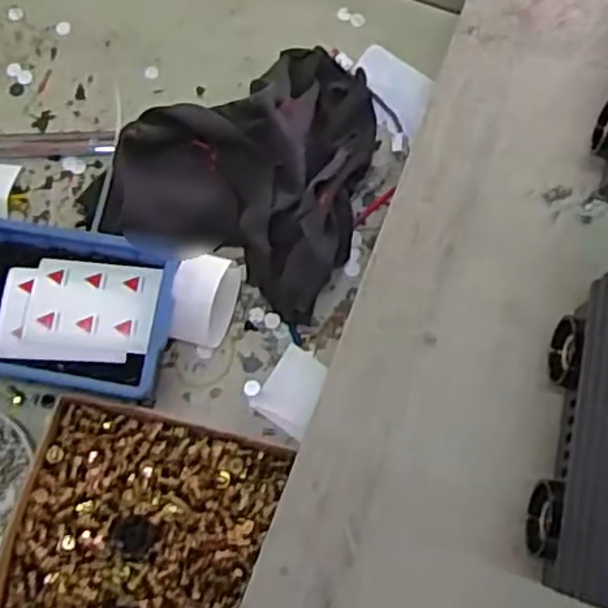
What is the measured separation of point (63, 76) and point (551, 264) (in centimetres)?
38.0

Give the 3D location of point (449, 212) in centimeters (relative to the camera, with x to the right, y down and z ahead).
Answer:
(9.0, -5.6, 46.8)

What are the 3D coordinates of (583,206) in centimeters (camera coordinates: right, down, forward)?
(17.2, -6.0, 46.7)

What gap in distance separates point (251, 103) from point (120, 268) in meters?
0.148

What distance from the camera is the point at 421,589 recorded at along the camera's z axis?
1.379ft

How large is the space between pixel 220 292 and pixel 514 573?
23.8 centimetres

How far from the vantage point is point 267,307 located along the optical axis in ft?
1.743

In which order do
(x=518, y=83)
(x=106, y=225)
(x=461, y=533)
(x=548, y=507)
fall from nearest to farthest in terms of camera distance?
(x=548, y=507), (x=461, y=533), (x=518, y=83), (x=106, y=225)

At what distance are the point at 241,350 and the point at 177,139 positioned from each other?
0.153m

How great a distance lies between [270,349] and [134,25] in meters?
0.274

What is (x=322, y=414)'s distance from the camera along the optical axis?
43.7 centimetres

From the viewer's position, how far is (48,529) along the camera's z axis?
0.461m

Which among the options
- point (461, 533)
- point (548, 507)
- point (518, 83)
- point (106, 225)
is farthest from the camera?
point (106, 225)

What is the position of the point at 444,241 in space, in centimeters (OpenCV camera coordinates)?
(8.6, -3.8, 46.5)

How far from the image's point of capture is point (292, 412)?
515 millimetres

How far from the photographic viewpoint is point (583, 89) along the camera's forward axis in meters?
0.486

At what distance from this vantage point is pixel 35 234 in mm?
500

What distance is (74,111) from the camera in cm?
56.5

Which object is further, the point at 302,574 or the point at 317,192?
the point at 317,192

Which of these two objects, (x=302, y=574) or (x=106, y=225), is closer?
(x=302, y=574)

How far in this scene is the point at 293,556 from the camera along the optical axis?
1.371 ft

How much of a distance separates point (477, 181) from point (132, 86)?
0.887 feet

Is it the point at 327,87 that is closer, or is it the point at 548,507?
the point at 548,507
